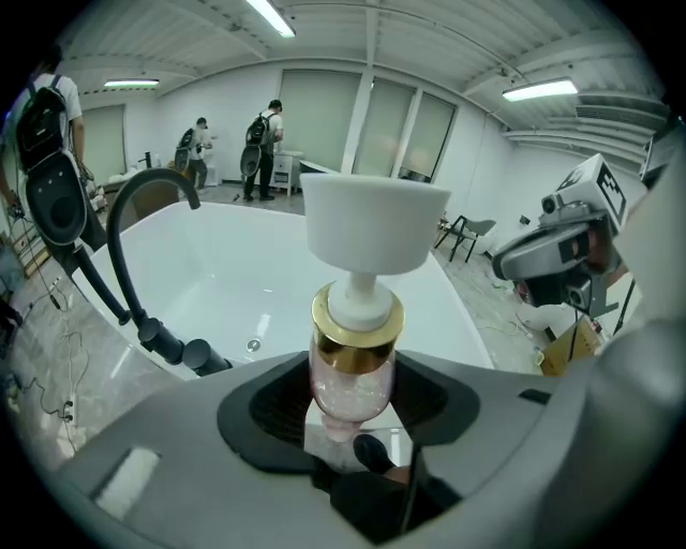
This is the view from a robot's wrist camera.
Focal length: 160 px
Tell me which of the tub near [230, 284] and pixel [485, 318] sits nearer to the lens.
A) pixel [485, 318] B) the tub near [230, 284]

B

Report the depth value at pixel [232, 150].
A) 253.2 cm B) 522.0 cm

A

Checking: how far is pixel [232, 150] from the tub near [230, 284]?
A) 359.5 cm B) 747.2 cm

A

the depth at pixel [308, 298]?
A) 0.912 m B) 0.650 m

A

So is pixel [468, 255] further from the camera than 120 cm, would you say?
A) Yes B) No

A

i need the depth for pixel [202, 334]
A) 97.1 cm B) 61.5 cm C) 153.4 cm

B

